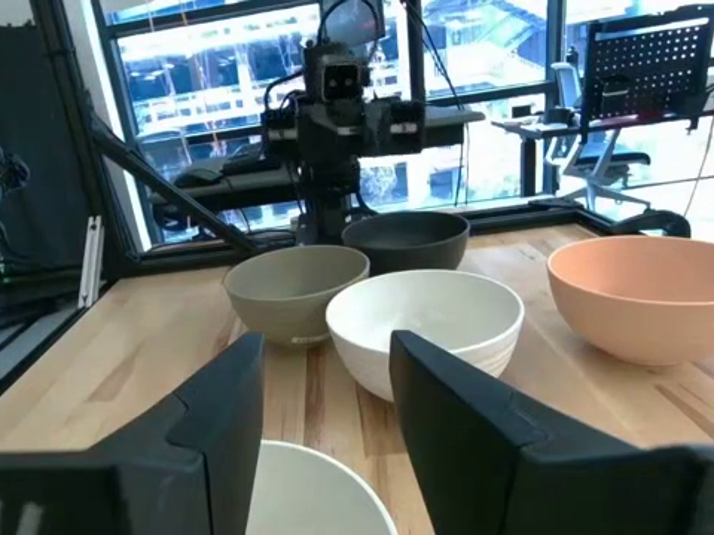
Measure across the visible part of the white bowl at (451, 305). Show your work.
Real size ≈ 14.2 cm
Edges: (337, 349), (522, 307)
Apparent size = √((522 − 337)² + (349 − 307)²) = 190 px
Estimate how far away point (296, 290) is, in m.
0.562
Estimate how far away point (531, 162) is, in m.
2.575
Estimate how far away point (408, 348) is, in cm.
9.4
